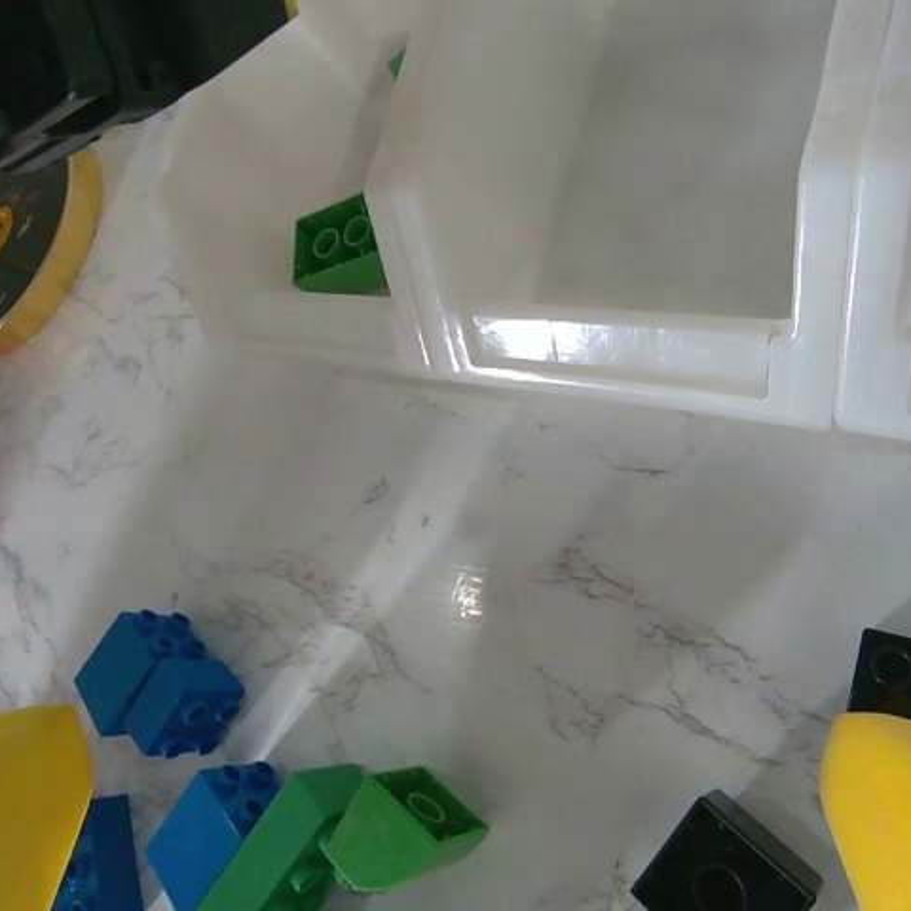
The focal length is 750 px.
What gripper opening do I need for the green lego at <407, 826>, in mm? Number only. 31
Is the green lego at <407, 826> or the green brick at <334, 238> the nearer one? green lego
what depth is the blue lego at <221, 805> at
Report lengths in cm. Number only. 25.3
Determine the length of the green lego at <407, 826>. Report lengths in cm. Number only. 4.4
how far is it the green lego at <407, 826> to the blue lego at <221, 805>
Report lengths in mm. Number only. 76
